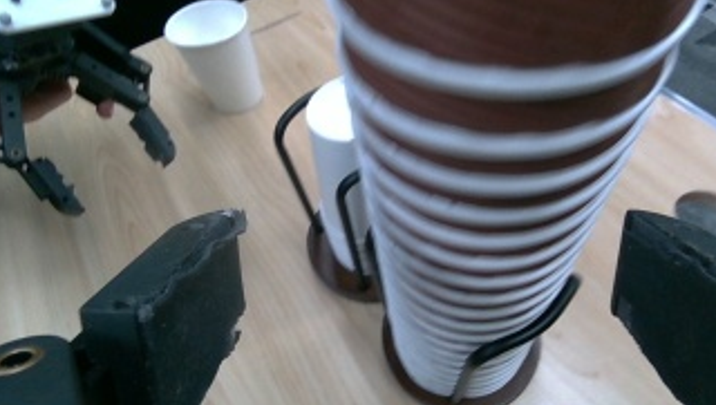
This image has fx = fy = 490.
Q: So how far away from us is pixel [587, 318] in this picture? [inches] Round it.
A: Roughly 13in.
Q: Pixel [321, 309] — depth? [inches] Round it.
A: Pixel [321, 309] sits about 14in away.
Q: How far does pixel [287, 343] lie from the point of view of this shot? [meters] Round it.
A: About 0.35m from the camera.
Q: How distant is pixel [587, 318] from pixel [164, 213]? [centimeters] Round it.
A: ~36cm
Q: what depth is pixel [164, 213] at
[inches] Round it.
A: Depth: 17in.
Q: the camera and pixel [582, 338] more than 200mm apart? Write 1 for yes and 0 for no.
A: 1
